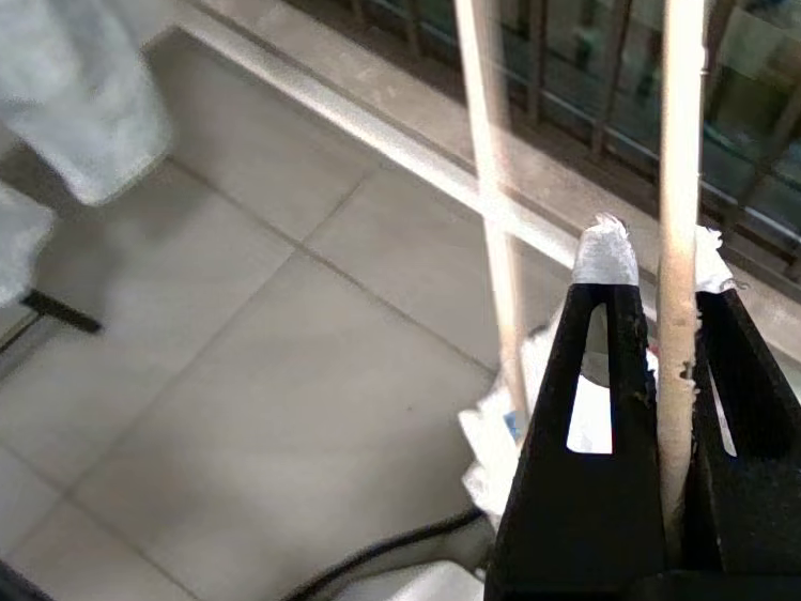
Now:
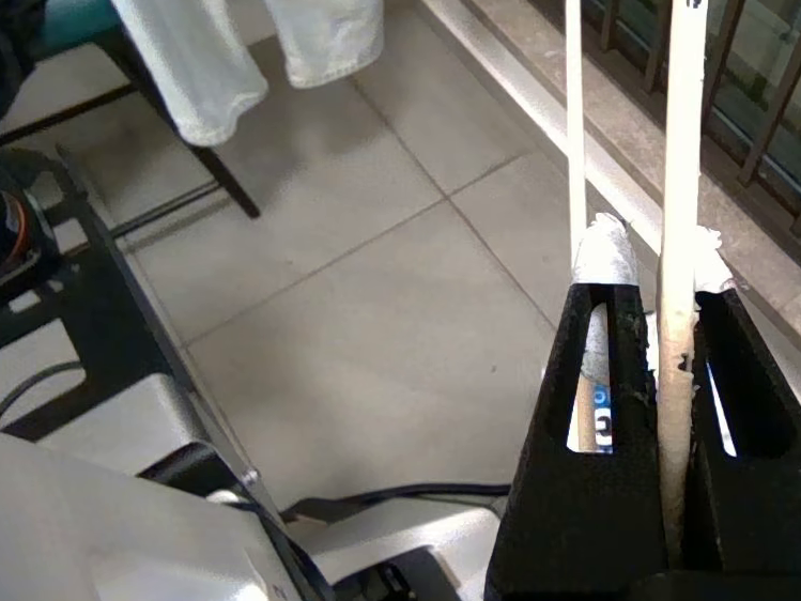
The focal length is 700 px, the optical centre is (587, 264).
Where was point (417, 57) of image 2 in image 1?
[216, 101]
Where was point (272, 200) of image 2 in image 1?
[108, 308]
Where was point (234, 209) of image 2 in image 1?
[69, 330]
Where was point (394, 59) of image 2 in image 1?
[189, 111]
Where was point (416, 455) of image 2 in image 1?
[359, 518]
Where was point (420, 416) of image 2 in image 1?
[350, 479]
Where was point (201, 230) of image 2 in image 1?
[40, 365]
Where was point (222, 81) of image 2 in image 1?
out of view
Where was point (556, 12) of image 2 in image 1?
[354, 29]
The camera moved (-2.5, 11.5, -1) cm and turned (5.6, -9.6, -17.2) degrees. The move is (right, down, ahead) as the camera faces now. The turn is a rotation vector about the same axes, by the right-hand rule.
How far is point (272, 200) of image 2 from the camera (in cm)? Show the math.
In image 1: (108, 308)
Lens distortion: small
With the camera's turn undone = (108, 308) rotated by (-5.6, 9.6, 17.2) degrees = (260, 254)
Parallax in y = 254 - 200 = 54 px
Pixels from centre = 254 - 264 = -10 px
Depth = (focal length * move down - pixels from centre * move ahead) / parallax = (700 * 11.5 - (-10) * (-1)) / 54 = (8050 - 10) / 54 = 8040 / 54 = 148.9 cm
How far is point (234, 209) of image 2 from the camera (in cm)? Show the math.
In image 1: (69, 330)
Lens distortion: small
With the camera's turn undone = (69, 330) rotated by (-5.6, 9.6, 17.2) degrees = (223, 263)
Parallax in y = 263 - 209 = 54 px
Pixels from centre = 263 - 264 = -1 px
Depth = (focal length * move down - pixels from centre * move ahead) / parallax = (700 * 11.5 - (-1) * (-1)) / 54 = (8050 - 1) / 54 = 8049 / 54 = 149.1 cm
